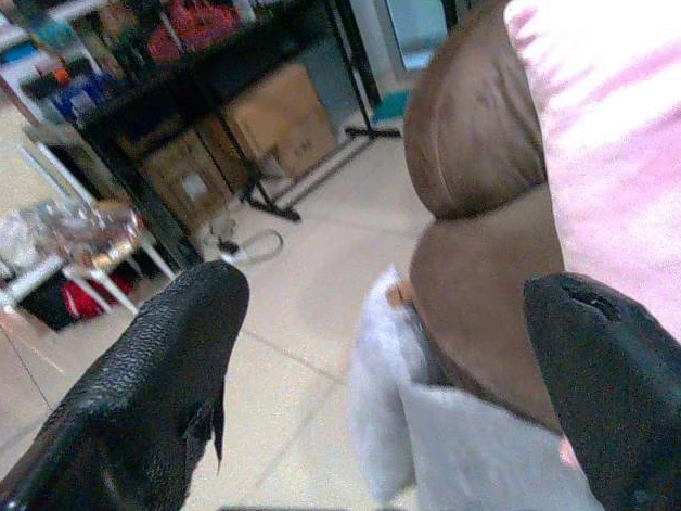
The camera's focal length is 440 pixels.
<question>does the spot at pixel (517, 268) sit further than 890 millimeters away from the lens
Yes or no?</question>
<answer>no</answer>
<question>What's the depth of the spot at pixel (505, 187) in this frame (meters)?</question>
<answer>Looks like 0.831 meters.</answer>
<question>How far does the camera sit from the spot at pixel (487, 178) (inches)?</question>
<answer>Roughly 32.0 inches.</answer>
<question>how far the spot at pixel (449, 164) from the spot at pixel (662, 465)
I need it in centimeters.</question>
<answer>Estimated: 76.8 centimeters.</answer>
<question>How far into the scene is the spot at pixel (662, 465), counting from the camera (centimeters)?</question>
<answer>6.1 centimeters from the camera.</answer>
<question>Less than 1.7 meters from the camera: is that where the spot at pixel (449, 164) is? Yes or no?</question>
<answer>yes</answer>
